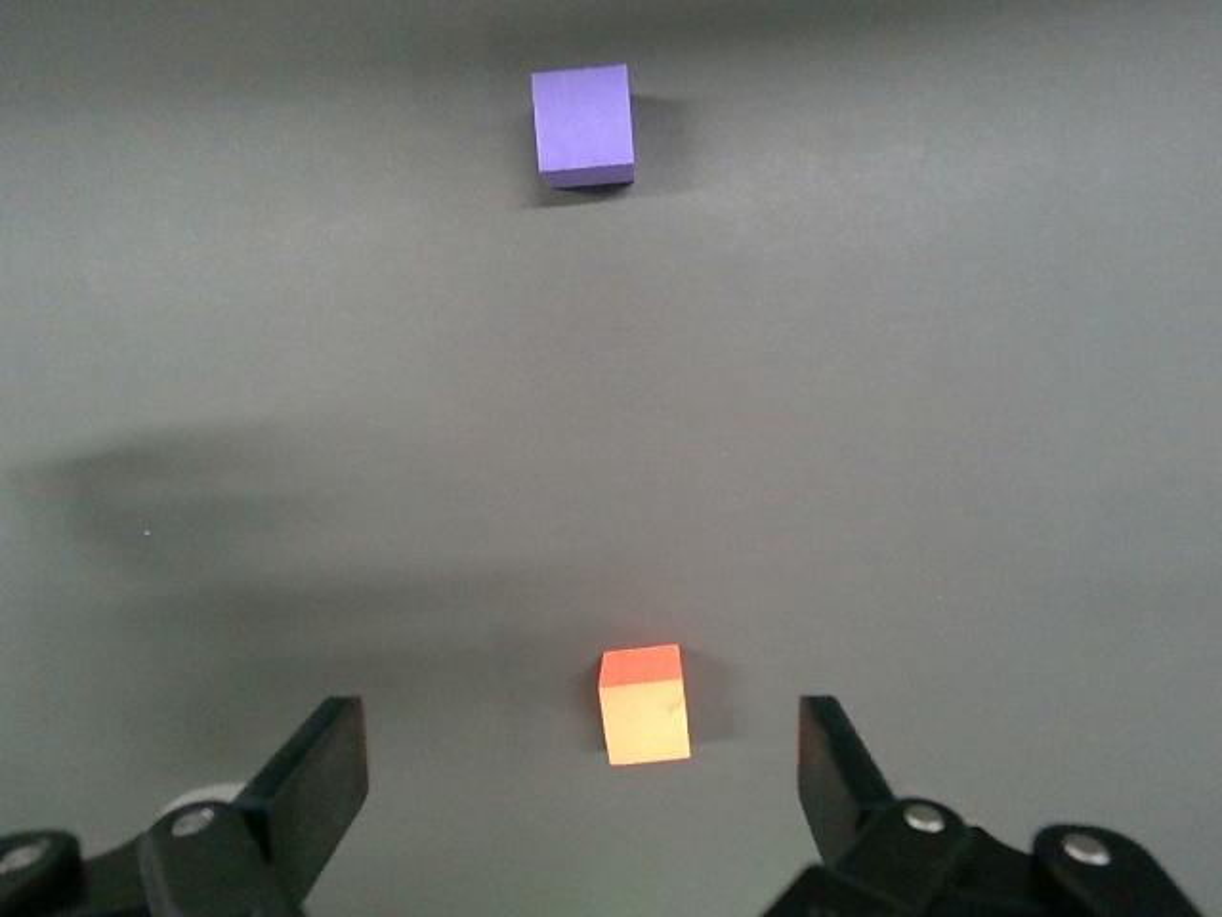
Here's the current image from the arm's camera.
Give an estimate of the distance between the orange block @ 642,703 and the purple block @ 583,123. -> 402 millimetres.
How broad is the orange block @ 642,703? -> 63 millimetres.
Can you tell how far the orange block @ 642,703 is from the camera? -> 540 millimetres.
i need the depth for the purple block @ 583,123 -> 471 millimetres.
